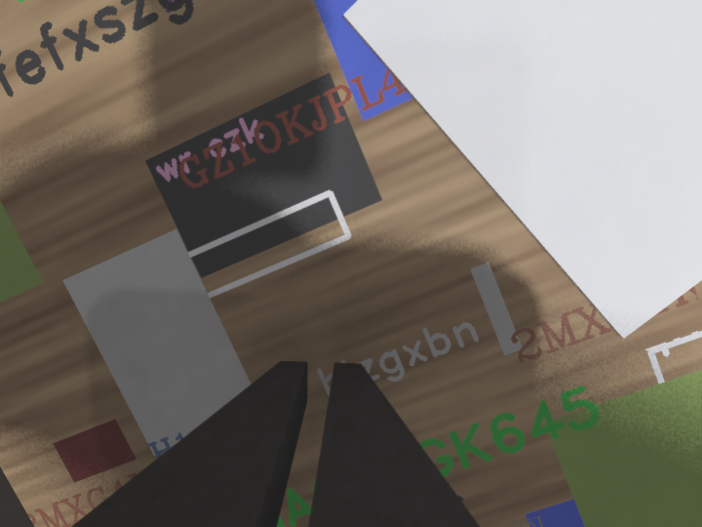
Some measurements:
For the log: distance between the tile at (569, 127) and the spot at pixel (247, 170) in centimetres? Tell me briefly.
Answer: It comes to 7.9 centimetres.
Distance from the spot at pixel (620, 460) to the spot at pixel (36, 47) in centimetres? Tell me briefly.
Answer: About 18.7 centimetres.
depth from camera for the spot at pixel (112, 63)
I need it in centimetres. Tell me briefly.
Answer: Roughly 11.4 centimetres.
Calculate the distance from the spot at pixel (54, 297) to the spot at pixel (626, 30). I need it in centimetres. Tell me briefly.
Answer: About 16.0 centimetres, straight-line.
